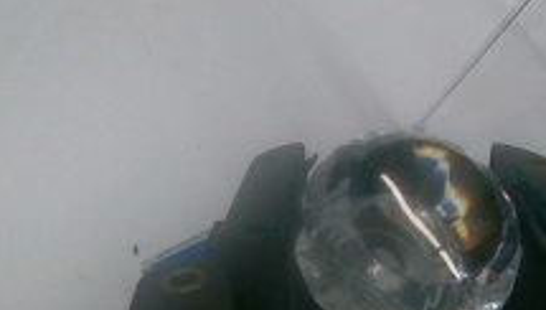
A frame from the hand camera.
(1) What's the distance from my viewpoint to point (191, 105) in cm?
Solution: 18.0
(2) Depth reading at point (539, 158) in cm?
Solution: 9.2
(3) Compute the depth of point (199, 110) in camera coordinates. (Unit: cm)
Solution: 17.9
(4) Say the depth of point (191, 135). (Unit: cm)
Solution: 17.4
(5) What's nearer the camera in this picture, point (425, 306) or point (74, 82)?
Solution: point (425, 306)
(6) Work out how far point (52, 133) is from the camera's viewpoint. (Unit: cm)
Solution: 17.2
